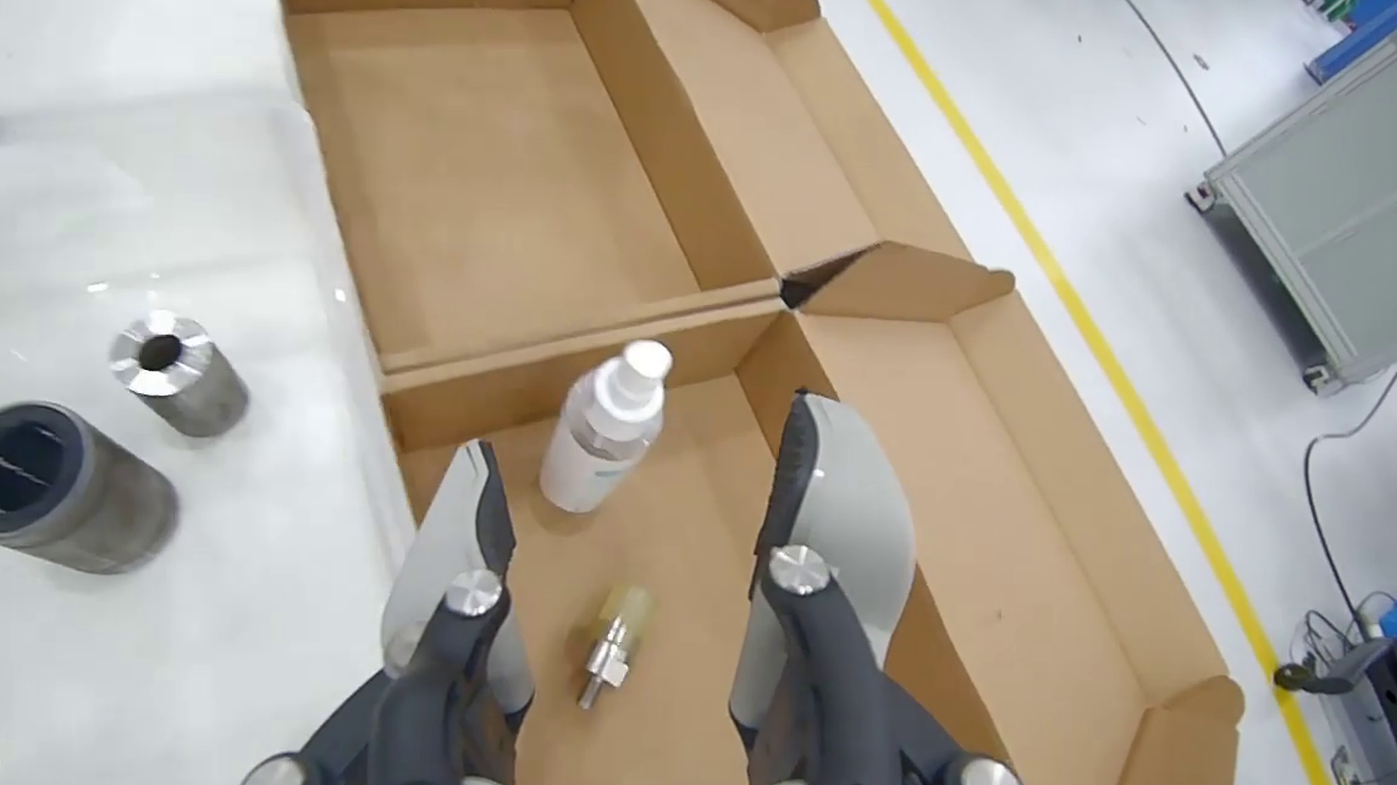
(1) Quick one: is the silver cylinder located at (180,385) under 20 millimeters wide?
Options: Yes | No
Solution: No
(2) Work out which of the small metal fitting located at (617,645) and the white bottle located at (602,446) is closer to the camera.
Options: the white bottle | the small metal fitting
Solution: the white bottle
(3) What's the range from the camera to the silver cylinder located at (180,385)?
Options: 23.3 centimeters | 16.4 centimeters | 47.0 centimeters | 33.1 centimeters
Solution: 23.3 centimeters
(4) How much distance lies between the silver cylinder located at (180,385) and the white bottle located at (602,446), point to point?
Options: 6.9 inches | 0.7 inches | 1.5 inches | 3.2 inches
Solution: 6.9 inches
